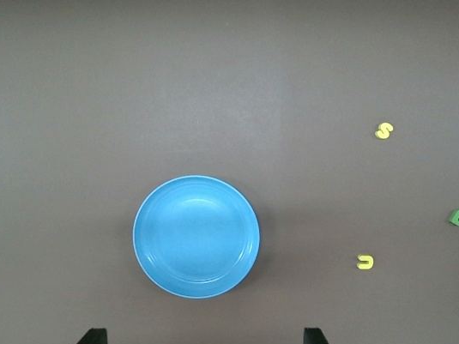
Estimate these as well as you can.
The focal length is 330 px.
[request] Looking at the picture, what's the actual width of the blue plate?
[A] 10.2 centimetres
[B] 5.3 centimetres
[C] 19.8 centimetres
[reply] C
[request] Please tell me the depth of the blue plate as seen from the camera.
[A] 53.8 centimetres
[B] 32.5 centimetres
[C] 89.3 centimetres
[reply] A
